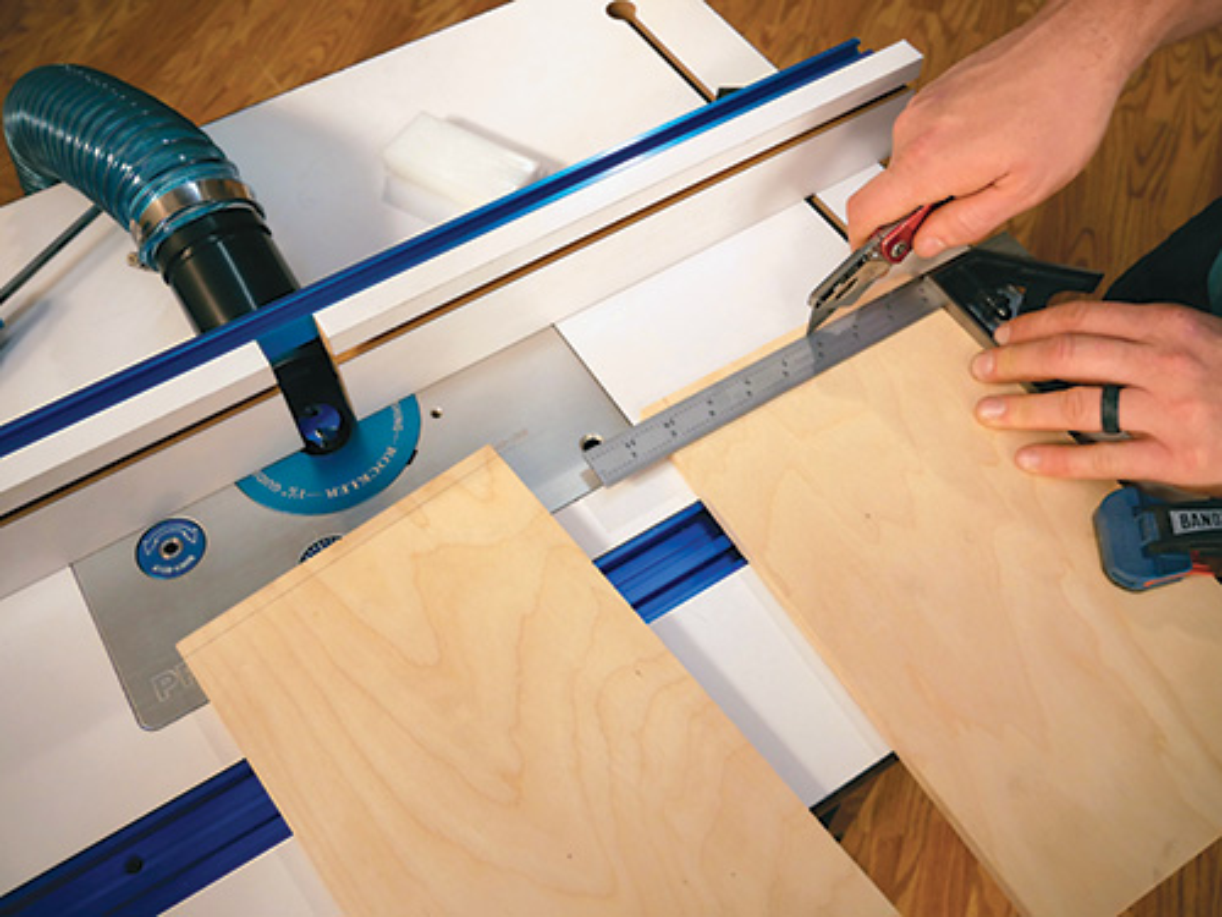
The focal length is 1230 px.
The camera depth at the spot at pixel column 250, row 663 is 58.4 cm.
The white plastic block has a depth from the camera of 76.3 cm.
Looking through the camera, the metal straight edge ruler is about 67.2 cm away.
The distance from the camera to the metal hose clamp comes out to 66.8 cm.
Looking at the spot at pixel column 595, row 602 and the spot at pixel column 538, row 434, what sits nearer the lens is the spot at pixel column 595, row 602.
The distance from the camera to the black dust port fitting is 66.6 cm.
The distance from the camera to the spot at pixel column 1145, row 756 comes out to 57.6 cm.
